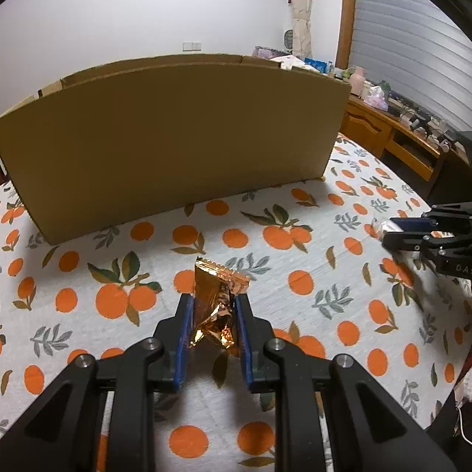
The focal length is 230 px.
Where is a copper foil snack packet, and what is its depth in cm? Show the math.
Position in the image: (218, 283)
Edges: (217, 340), (222, 265)
Apparent size = sqrt((222 - 217)^2 + (340 - 265)^2) = 75 px
True size: about 4.1 cm
Depth = focal length * true size / apparent size = 230 * 4.1 / 75 = 12.6 cm
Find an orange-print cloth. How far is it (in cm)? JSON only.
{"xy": [29, 304], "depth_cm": 12.4}
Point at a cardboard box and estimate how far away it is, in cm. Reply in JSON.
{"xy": [129, 140], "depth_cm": 12.9}
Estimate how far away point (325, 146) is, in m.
0.205
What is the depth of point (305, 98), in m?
0.149
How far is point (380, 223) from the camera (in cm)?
19.3
